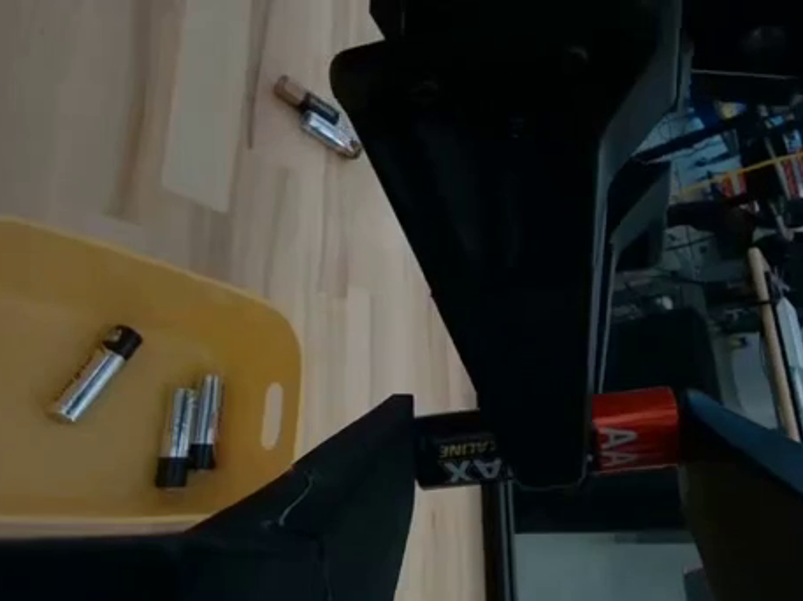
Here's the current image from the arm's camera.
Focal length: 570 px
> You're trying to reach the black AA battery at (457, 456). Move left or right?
left
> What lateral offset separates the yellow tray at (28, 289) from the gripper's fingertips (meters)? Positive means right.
-0.21
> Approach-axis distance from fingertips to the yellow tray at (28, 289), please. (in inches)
5
